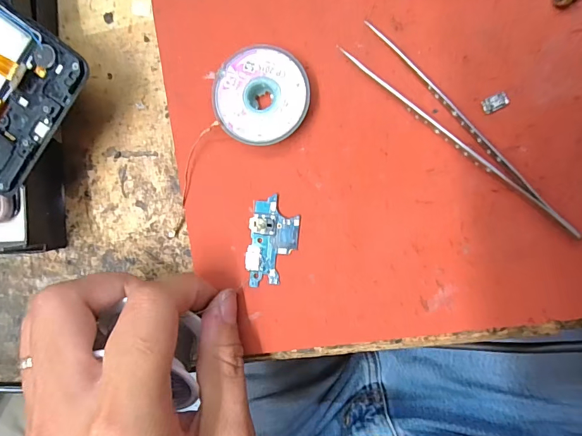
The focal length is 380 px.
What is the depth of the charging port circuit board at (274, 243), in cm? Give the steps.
Endpoints: (278, 196), (268, 283)
Actual size ≈ 4.3 cm
Size in the image = √((278 - 268)² + (283 - 196)²) = 88 px
Distance from the camera = focal length · actual size / size in the image = 380 · 4.3 / 88 = 18.6 cm
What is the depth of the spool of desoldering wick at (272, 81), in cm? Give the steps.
Endpoints: (262, 45), (262, 146)
Actual size ≈ 4.8 cm
Size in the image = 146 - 45 = 101 px
Distance from the camera = focal length · actual size / size in the image = 380 · 4.8 / 101 = 18.1 cm
